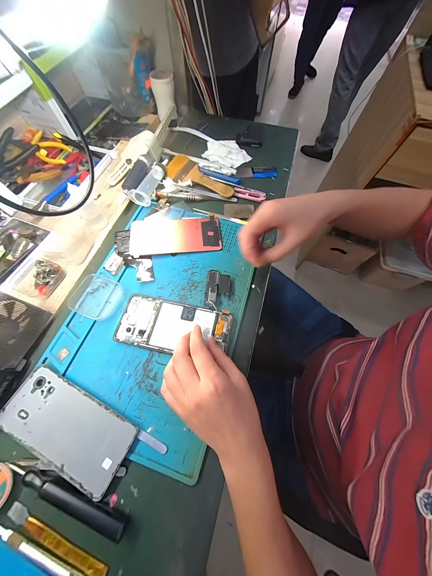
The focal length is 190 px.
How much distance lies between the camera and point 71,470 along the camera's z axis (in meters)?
0.210

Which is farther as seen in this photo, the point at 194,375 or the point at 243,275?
the point at 243,275

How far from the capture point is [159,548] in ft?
0.622

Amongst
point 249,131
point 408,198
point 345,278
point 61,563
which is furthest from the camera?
point 345,278

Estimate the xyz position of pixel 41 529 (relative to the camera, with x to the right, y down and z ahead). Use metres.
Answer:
(-0.178, 0.246, 0.194)

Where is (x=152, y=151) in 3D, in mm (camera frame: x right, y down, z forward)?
(-132, -284, 395)

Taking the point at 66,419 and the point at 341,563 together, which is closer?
the point at 66,419

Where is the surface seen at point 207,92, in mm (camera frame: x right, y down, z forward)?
(-20, -474, 460)

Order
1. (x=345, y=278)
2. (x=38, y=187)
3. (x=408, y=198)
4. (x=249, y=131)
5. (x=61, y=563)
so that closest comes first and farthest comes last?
(x=61, y=563) < (x=408, y=198) < (x=38, y=187) < (x=249, y=131) < (x=345, y=278)

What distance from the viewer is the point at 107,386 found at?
0.820 feet

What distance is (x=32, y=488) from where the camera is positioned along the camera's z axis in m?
0.201

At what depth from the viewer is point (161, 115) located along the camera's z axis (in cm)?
48.6

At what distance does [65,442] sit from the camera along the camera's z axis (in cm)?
21.7

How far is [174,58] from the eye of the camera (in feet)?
1.401

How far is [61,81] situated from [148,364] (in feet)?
2.444

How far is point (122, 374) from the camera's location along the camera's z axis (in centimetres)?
25.8

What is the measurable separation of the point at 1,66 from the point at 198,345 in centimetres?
53.1

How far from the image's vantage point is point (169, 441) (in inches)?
8.98

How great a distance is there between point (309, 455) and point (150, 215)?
53.8 centimetres

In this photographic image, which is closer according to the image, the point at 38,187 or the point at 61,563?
the point at 61,563

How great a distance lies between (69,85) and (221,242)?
0.620 m

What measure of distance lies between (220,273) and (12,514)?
364 mm

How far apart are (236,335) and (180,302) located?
10.0 centimetres
